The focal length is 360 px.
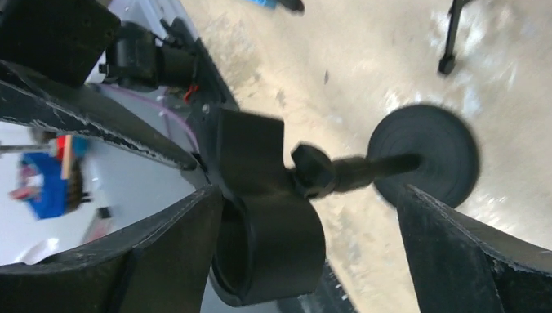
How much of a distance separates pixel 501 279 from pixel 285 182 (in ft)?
0.416

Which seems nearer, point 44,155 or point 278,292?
point 278,292

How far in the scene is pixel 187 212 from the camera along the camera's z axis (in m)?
0.113

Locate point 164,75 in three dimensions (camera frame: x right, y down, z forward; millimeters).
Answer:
(-166, -122, 547)

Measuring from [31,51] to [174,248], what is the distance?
0.395 ft

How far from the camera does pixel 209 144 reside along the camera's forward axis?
0.179 m

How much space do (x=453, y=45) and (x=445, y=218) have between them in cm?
24.0

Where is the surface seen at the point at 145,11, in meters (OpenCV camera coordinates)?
(-0.255, -0.285, 0.717)

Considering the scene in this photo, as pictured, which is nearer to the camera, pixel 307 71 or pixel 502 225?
pixel 502 225

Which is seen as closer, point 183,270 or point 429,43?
point 183,270

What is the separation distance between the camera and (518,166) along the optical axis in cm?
27.6

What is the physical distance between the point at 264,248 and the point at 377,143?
9.81 inches

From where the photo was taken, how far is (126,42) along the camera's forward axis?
48.1cm

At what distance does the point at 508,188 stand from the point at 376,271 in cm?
16.3

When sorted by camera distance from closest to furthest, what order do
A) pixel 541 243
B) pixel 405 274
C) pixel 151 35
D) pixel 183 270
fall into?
1. pixel 183 270
2. pixel 541 243
3. pixel 405 274
4. pixel 151 35

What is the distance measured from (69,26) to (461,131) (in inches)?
11.55

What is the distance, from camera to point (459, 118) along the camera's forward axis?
0.307 metres

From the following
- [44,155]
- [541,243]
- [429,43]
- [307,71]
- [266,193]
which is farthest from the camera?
[44,155]

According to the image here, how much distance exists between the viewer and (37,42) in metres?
0.162

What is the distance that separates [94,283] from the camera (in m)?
0.068

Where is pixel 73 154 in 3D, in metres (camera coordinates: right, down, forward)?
(-0.505, -0.005, 0.938)

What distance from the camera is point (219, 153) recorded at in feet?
0.561

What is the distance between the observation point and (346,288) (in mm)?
410
